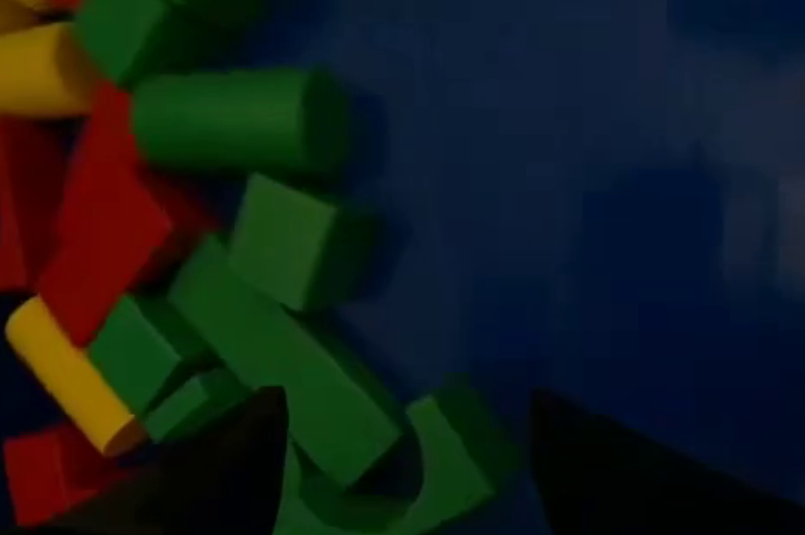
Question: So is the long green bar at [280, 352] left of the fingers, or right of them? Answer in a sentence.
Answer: Measured against the claw, the long green bar at [280, 352] lies left.

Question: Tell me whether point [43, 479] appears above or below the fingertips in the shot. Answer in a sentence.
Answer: In the shot, point [43, 479] is below the fingertips.

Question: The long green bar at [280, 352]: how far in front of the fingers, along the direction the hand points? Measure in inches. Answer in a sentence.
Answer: The approach depth from the fingertips to the long green bar at [280, 352] is about 2.5 in.

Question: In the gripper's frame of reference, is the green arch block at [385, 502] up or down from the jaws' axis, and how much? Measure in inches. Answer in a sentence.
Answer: The up/down offset of the green arch block at [385, 502] from the tool axis, in the end effector's frame, is 2.2 in down.

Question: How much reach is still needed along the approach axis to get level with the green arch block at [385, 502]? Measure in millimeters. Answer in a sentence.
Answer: The fingertips would come level with the green arch block at [385, 502] after a forward move of 45 mm.

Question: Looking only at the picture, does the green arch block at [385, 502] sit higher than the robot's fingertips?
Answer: No.

